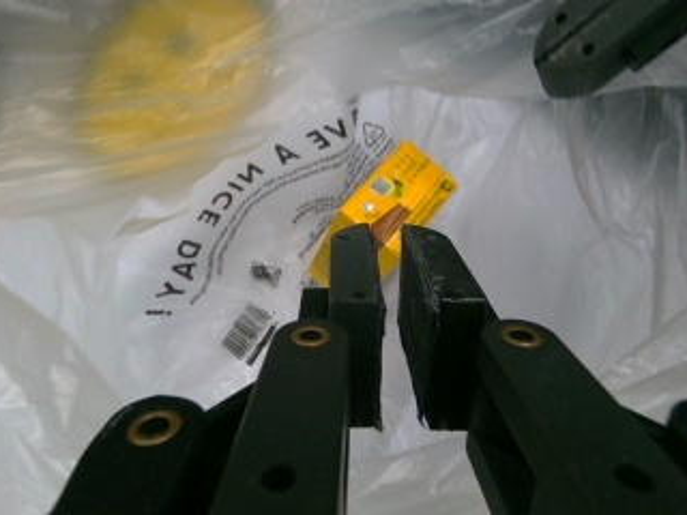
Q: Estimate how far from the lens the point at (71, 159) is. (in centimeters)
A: around 32.3 cm
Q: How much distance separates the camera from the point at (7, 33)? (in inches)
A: around 12.9 in
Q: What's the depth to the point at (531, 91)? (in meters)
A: around 0.419 m
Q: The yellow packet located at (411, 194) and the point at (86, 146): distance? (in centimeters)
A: around 23.8 cm
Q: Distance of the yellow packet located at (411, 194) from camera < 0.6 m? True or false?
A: true
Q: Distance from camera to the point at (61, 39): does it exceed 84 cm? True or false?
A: false
